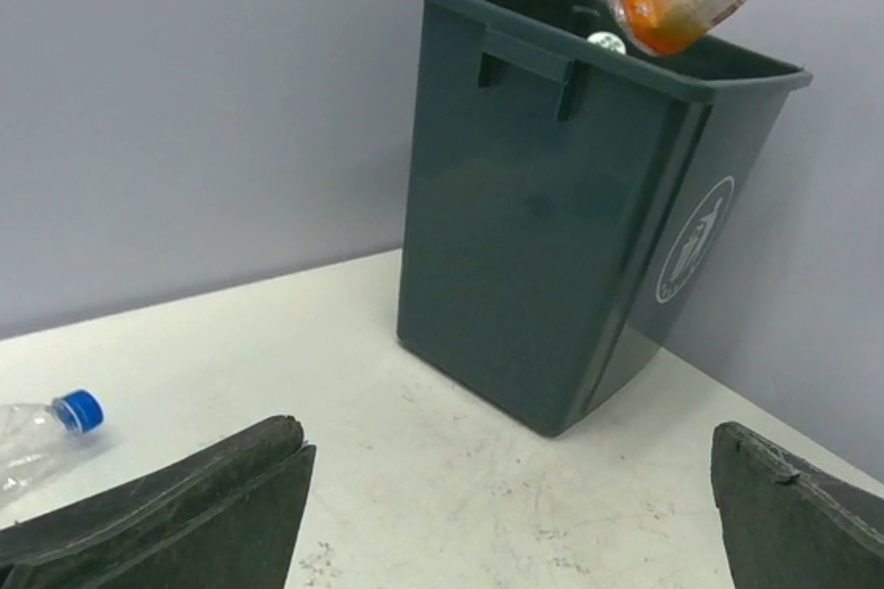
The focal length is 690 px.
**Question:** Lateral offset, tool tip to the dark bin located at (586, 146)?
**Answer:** right 1.7 in

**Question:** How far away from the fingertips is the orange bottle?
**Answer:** 14.2 in

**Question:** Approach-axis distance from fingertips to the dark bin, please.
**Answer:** 13.9 in

